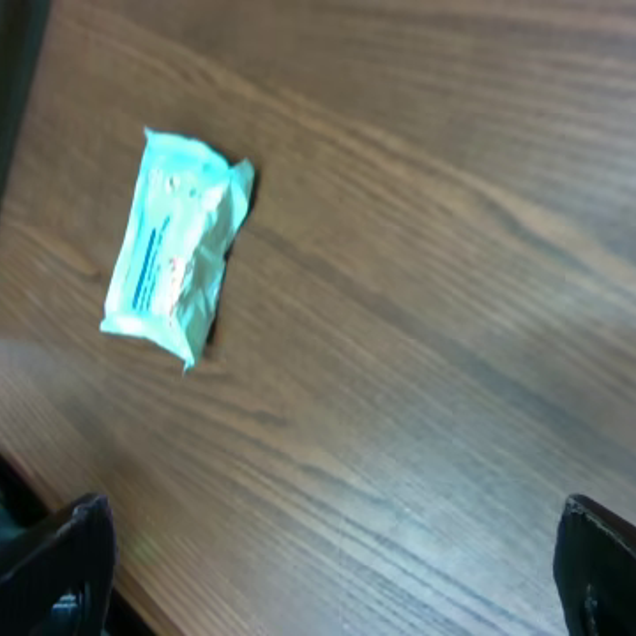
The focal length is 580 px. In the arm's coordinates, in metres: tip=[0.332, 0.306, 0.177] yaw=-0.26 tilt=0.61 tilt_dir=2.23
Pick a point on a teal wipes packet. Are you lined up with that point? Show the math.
Teal wipes packet: pixel (191, 188)
Going straight down, the gripper lands at: (538, 368)
Error right in the image: about -0.181 m
Error up in the image: about 0.088 m
Image right, in the arm's axes = (cos(yaw), sin(yaw)) = (cos(-0.26), sin(-0.26)) = (0.966, -0.257)
Image up, in the arm's axes = (-sin(yaw), cos(yaw)) = (0.257, 0.966)
Move = error right * image right + error up * image up = -0.181 * (0.966, -0.257) + 0.088 * (0.257, 0.966) = (-0.152, 0.132) m
Goal = tip + move = (0.332, 0.306) + (-0.152, 0.132) = (0.180, 0.438) m
Length of the move = sqrt((-0.152)^2 + 0.132^2) = 0.201 m
Lined up (within 0.02 m)? 0.201 >= 0.02, so no
